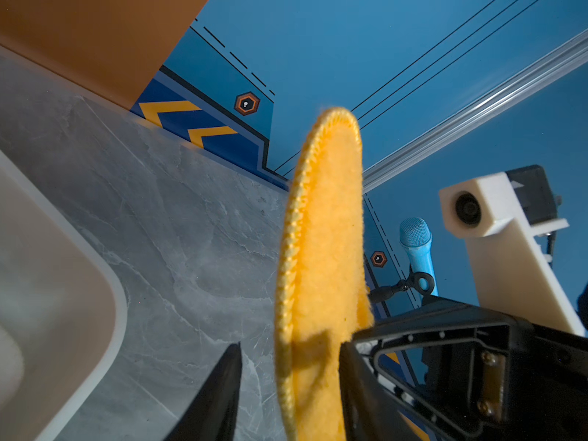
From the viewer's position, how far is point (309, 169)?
0.08 meters

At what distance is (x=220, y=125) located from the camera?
17.84 inches

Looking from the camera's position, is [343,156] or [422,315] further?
[422,315]

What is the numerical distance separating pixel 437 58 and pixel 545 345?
519mm

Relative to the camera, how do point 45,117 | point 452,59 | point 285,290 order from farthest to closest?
point 452,59 > point 45,117 > point 285,290

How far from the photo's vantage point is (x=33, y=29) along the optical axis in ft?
0.88

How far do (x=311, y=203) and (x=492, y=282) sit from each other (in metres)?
0.14

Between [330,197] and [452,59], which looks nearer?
[330,197]

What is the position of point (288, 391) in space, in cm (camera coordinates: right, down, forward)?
(-0.2, 5.3, 8.2)

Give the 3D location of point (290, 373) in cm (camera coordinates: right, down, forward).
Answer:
(-0.1, 4.7, 8.2)

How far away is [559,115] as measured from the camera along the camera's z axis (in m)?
0.55

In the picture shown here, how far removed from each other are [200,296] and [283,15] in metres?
0.37

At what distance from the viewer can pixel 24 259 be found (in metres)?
0.18

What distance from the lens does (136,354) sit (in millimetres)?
233

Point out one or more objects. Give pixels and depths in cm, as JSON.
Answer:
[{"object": "blue wall", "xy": [367, 57], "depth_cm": 42.4}]

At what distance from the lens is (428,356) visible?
0.491 feet

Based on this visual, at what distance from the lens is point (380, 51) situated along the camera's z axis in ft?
1.39

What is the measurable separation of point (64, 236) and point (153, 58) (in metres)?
0.27
